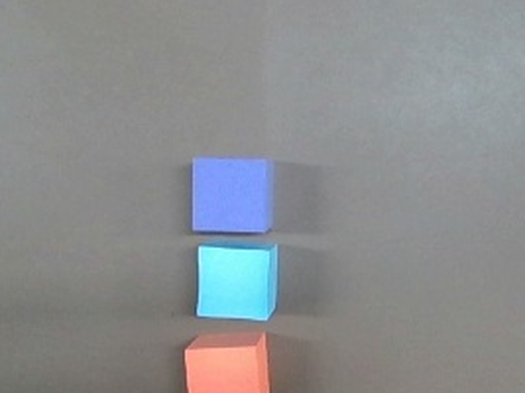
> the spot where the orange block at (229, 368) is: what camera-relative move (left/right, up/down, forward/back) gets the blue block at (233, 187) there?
Left 0.8 cm; down 15.2 cm; forward 2.9 cm
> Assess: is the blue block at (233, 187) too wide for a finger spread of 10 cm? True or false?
False
